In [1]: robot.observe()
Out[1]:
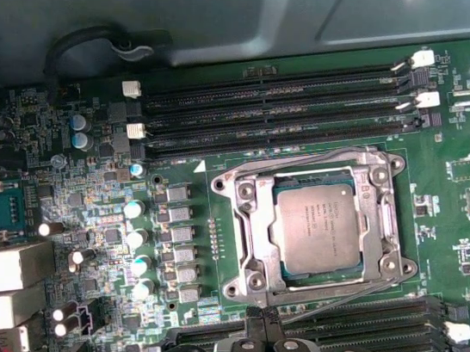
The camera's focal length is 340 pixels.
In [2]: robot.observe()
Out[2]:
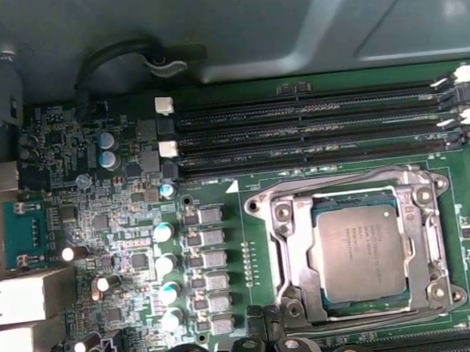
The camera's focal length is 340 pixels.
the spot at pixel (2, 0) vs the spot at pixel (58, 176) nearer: the spot at pixel (2, 0)
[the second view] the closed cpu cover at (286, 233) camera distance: 6.4 inches
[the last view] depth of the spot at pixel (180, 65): 6.0 inches
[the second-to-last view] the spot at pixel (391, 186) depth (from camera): 6.9 inches
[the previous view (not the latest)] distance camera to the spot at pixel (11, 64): 6.1 inches
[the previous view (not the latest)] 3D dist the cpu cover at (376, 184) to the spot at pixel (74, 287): 6.5 inches
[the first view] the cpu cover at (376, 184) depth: 6.8 inches
